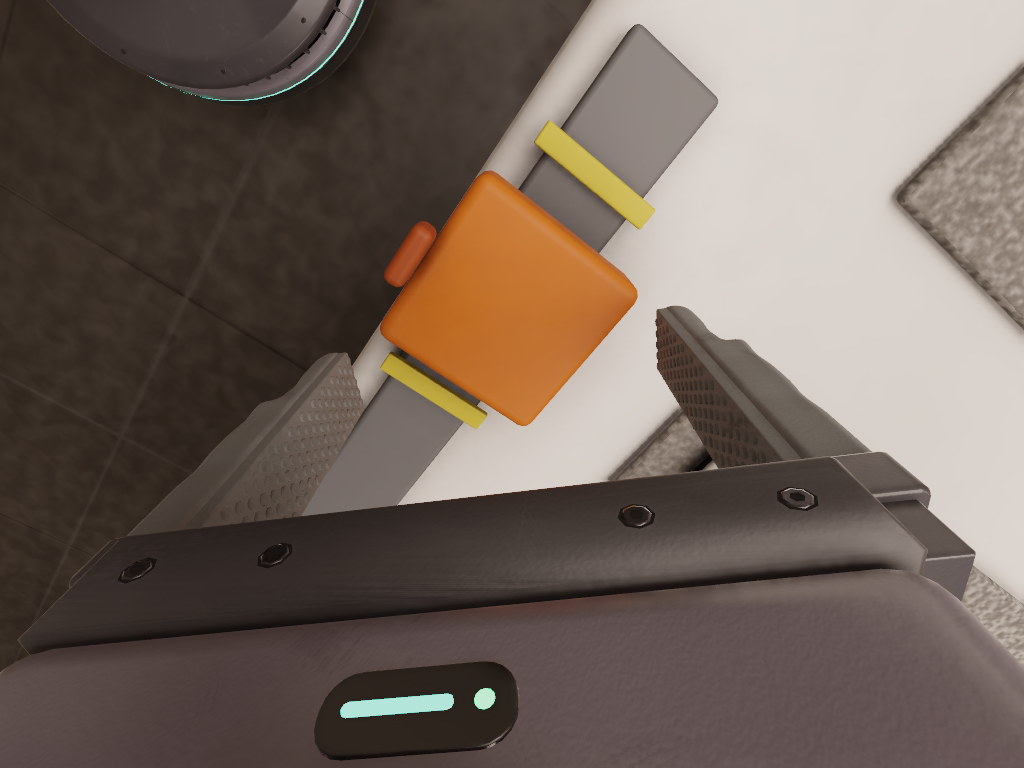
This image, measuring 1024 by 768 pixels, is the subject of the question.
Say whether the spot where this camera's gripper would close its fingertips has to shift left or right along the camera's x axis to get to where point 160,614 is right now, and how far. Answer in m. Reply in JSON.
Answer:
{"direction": "left", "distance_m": 0.041}

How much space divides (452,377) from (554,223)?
73mm

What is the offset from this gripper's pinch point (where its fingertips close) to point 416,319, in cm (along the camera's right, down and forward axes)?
(-3.4, -1.7, 1.2)

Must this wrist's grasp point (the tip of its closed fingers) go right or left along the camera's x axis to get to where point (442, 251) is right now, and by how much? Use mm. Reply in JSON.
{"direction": "left", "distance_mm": 22}

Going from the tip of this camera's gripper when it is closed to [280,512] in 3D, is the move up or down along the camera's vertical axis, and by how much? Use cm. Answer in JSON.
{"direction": "down", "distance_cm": 4.0}

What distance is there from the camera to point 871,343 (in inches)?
9.86

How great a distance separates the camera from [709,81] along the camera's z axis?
0.204 meters

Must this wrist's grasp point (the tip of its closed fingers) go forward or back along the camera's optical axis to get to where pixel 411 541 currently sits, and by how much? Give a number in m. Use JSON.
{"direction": "back", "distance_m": 0.116}

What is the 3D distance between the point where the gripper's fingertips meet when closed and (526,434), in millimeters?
97

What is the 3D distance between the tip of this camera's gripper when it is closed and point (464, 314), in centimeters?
2.6

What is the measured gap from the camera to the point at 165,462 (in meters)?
1.176

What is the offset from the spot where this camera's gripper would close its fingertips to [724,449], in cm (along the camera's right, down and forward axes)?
(5.4, 2.4, -6.4)

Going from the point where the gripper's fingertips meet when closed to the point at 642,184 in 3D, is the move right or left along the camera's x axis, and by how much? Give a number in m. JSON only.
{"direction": "right", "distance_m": 0.057}

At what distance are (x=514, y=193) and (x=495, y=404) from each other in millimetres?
84

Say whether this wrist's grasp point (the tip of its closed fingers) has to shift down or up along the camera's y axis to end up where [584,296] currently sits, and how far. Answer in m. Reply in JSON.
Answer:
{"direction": "up", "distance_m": 0.025}

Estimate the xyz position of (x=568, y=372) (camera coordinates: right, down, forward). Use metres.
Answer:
(0.023, -0.005, 0.207)

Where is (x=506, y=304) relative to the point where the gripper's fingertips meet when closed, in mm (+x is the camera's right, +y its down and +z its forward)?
(1, -22, 9)

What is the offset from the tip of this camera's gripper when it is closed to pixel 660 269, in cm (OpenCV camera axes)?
(7.2, -4.5, 5.1)

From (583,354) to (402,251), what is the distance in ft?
0.262

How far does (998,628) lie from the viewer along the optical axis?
31.9 centimetres
